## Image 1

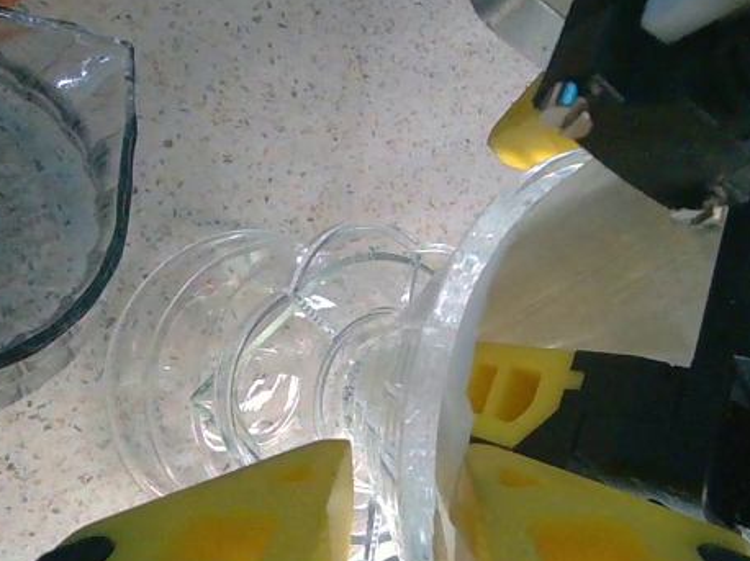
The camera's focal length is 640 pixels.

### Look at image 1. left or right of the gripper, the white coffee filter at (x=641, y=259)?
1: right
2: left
1

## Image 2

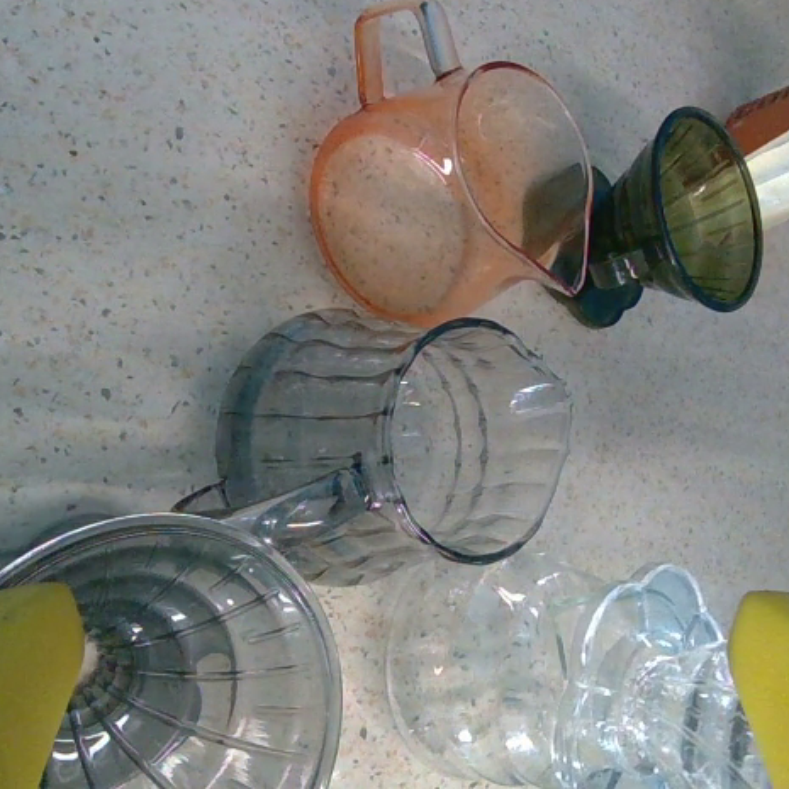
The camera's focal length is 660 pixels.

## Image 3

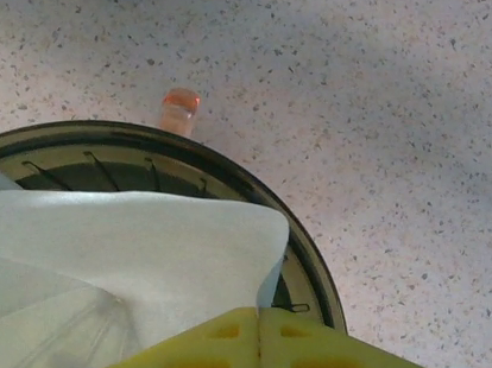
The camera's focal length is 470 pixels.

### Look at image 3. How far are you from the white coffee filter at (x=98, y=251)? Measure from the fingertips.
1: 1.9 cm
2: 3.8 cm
2

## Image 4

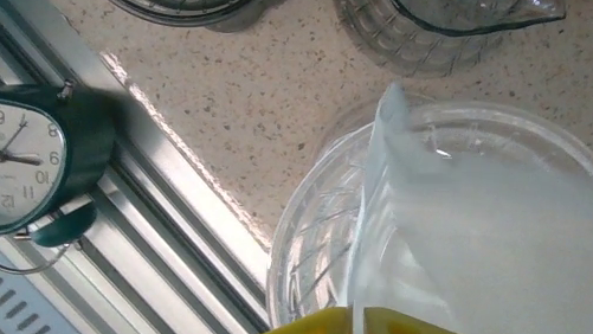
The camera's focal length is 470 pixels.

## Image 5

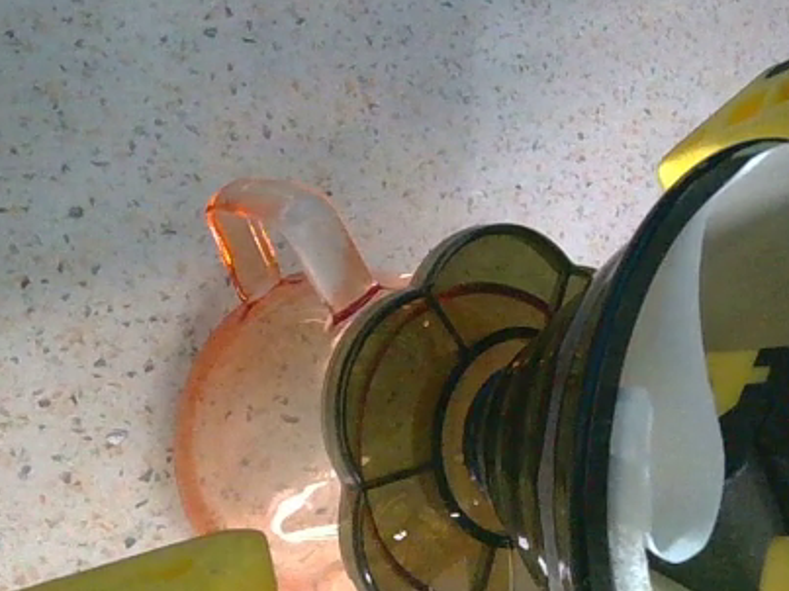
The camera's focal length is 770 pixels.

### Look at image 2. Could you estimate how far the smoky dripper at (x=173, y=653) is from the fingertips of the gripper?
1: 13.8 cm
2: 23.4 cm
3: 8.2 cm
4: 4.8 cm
1

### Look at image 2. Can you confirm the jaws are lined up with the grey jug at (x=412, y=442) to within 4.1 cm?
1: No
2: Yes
1

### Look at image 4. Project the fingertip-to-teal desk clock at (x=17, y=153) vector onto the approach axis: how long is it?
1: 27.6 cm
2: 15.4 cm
2

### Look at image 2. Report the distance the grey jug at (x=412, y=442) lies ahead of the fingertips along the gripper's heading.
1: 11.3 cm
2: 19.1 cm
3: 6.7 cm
2

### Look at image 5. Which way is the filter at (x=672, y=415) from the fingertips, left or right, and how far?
2.0 cm right

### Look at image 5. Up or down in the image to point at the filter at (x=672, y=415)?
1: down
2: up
2

